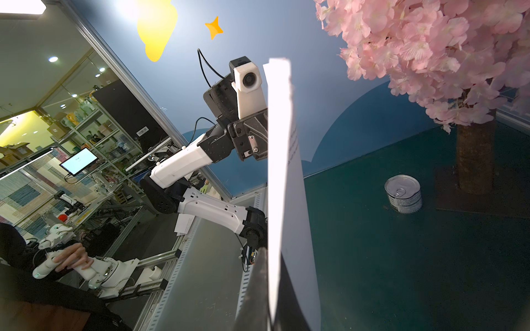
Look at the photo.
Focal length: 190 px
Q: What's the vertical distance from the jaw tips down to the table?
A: The drop is 44.0cm.
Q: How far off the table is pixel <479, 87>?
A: Its height is 31.3cm.
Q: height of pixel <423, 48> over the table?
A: Its height is 40.4cm.
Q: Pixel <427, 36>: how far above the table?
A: It's 41.8cm up.
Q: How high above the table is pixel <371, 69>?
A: It's 39.5cm up.
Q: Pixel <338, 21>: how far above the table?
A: Its height is 48.7cm.
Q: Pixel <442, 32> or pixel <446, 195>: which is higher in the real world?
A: It's pixel <442, 32>.
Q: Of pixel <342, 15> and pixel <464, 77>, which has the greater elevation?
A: Pixel <342, 15> is higher.
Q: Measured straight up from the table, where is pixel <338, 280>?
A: Its height is 0.0cm.
